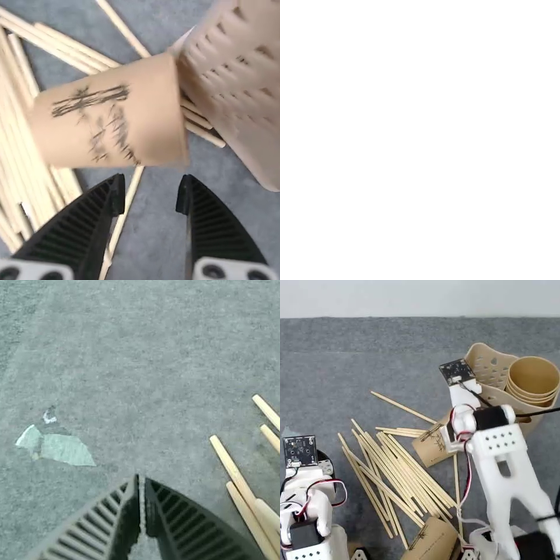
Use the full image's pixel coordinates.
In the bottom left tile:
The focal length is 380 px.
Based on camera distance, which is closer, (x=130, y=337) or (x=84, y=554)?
(x=84, y=554)

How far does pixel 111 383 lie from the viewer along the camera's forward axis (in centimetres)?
25.7

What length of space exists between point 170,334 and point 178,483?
0.12 meters

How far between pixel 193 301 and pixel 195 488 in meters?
0.15

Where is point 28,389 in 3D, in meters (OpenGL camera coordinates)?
(-0.076, 0.021, -0.266)

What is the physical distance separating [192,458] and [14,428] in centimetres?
11.6

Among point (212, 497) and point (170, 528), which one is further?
point (212, 497)

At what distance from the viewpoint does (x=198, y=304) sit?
28.5cm

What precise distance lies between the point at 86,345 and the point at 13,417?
0.239 feet

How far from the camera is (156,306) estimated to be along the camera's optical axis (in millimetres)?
292

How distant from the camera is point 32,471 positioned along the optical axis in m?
0.23

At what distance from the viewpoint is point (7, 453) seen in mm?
240

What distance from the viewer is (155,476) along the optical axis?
0.703 feet

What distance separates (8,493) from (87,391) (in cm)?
8.1

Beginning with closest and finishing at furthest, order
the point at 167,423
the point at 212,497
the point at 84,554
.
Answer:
the point at 84,554 < the point at 212,497 < the point at 167,423

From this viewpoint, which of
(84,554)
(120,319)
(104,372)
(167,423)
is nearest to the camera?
(84,554)

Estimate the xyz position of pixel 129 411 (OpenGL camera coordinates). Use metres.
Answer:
(-0.007, 0.005, -0.242)

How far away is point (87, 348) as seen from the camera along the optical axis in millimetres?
279

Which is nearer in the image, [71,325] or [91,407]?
[91,407]

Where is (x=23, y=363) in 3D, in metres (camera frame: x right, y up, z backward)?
(-0.084, 0.041, -0.281)

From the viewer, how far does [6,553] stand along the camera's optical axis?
20.5cm

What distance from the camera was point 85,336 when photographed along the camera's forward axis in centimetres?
28.6

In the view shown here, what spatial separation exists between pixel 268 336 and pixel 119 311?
0.12 metres
